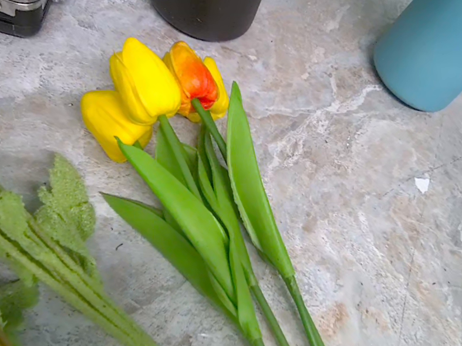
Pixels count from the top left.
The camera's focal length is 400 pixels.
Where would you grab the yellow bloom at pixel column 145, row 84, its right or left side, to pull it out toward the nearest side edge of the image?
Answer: left
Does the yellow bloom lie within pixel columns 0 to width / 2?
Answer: yes
